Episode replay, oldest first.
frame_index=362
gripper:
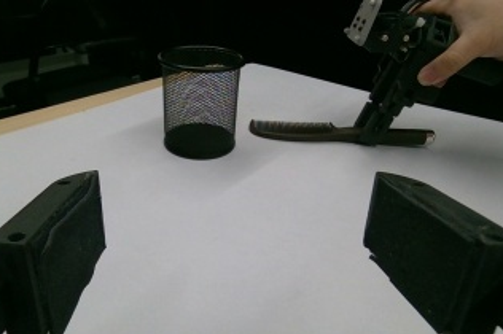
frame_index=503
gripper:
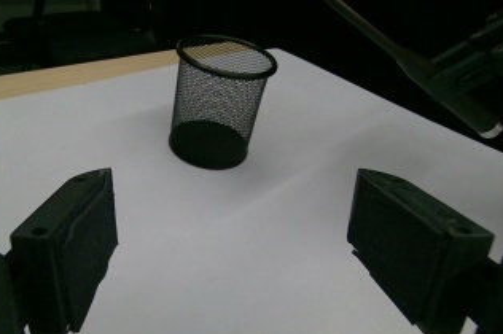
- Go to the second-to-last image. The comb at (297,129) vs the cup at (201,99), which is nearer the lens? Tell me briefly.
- the cup
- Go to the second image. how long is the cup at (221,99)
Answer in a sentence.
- It measures roughly 13.0 centimeters.
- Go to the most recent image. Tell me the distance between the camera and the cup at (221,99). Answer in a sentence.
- It's 28.9 centimeters away.
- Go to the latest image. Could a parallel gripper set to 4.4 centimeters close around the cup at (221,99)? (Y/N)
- N.
